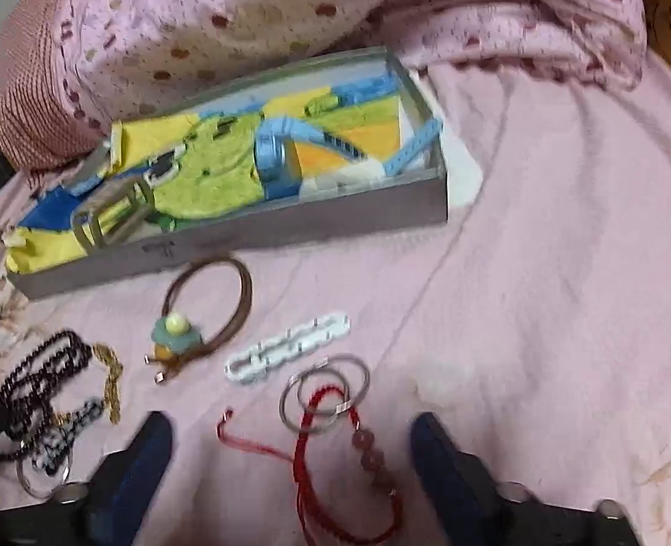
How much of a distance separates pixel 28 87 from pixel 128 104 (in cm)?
18.2

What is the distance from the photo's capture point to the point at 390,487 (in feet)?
0.35

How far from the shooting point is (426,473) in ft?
0.30

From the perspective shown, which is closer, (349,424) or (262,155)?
(349,424)

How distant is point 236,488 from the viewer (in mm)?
118

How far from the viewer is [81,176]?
0.34 meters

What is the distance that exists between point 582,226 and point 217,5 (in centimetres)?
35.1

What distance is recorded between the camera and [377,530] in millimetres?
98

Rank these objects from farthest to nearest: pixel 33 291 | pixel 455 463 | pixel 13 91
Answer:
pixel 13 91
pixel 33 291
pixel 455 463

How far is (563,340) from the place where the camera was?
0.12 m

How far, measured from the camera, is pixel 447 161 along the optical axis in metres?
0.23

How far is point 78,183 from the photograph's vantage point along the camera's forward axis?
33.3cm

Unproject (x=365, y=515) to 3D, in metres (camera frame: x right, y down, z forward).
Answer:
(0.012, 0.077, 0.103)

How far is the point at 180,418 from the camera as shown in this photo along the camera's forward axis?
0.15 meters

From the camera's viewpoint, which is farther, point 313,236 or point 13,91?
point 13,91

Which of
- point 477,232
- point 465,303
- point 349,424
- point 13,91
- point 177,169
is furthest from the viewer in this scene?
point 13,91

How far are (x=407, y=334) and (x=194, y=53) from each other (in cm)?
36.1

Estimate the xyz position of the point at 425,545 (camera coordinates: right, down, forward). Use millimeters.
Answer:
(30, 81, 90)

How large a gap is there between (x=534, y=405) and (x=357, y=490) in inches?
2.66

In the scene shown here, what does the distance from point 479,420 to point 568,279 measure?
2.90 inches

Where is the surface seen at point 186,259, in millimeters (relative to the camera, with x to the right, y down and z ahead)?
(-88, -9, 211)

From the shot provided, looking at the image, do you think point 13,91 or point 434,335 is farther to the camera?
point 13,91

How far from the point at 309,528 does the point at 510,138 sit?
0.797ft
